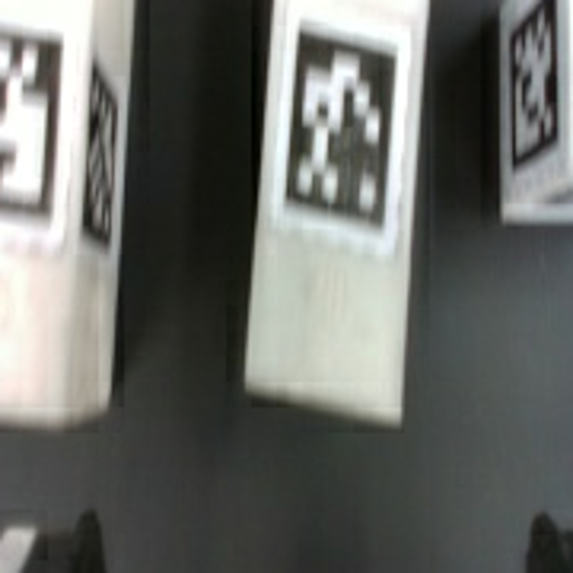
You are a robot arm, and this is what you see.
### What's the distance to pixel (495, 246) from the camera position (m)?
About 0.133 metres.

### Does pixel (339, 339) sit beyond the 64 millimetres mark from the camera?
yes

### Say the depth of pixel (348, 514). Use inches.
It's 5.1 inches away.

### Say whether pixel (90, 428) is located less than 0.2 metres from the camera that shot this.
yes

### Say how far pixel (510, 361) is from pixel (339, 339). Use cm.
I get 5.8 centimetres.

